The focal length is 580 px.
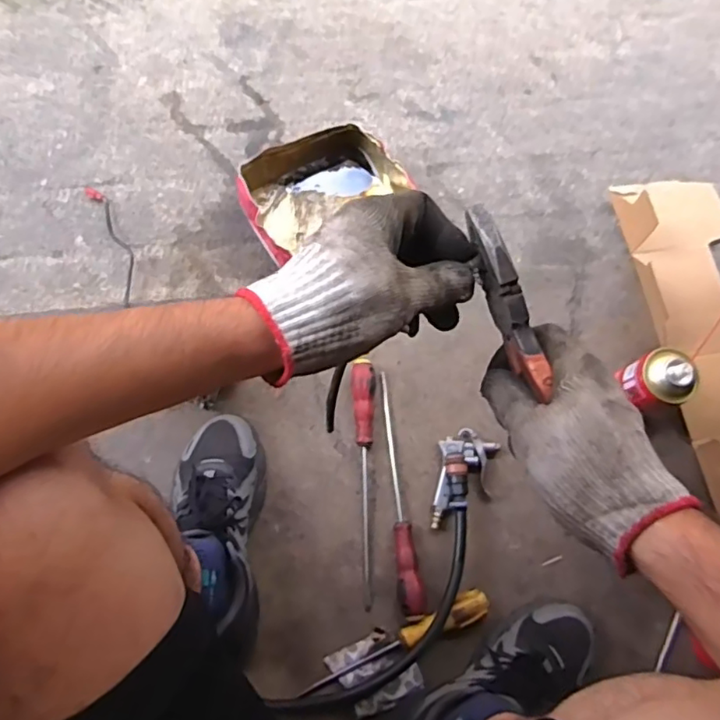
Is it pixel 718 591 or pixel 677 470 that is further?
pixel 677 470

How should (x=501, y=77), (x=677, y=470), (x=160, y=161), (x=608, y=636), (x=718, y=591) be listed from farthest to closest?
1. (x=501, y=77)
2. (x=160, y=161)
3. (x=677, y=470)
4. (x=608, y=636)
5. (x=718, y=591)

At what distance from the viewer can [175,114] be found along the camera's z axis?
1.002m

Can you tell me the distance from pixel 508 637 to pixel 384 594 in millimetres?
154

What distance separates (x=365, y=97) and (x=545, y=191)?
0.358 metres

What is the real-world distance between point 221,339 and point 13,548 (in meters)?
0.130

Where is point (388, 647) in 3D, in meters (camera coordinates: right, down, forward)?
(0.035, 0.350, 0.706)

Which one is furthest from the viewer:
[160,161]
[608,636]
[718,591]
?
[160,161]

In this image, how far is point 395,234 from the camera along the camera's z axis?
31.7 cm

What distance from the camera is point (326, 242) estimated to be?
304 mm

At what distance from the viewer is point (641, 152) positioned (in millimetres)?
994

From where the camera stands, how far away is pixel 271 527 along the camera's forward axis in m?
0.749

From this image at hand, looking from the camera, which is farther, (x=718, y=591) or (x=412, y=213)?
(x=412, y=213)

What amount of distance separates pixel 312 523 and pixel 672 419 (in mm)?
517

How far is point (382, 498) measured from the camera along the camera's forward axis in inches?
29.98

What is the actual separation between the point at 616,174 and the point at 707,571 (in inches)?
34.04

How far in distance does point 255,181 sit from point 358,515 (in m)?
0.523

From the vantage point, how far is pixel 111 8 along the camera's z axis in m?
1.187

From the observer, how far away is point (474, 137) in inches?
39.14

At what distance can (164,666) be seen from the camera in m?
0.356

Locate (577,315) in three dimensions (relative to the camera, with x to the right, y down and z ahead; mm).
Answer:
(318, -66, 850)

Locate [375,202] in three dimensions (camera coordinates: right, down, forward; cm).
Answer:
(0.8, -8.5, 31.3)

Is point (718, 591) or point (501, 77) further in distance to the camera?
point (501, 77)
